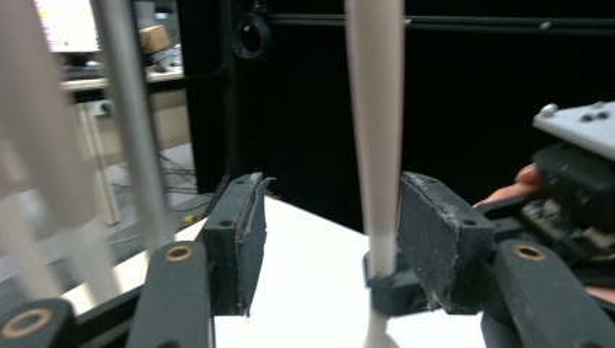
Can you measure the spot at pixel (193, 31) to the spot at pixel (192, 135)? I need it in cm. No need to be exact. Digits only.
Answer: 43
distance camera the spot at pixel (295, 168)
I need it in cm. No need to be exact. Digits only.
Answer: 142
Using depth, how far is the spot at pixel (295, 168) from the spot at pixel (595, 132)? I need it in cm. No need to be exact. Digits only.
Answer: 129
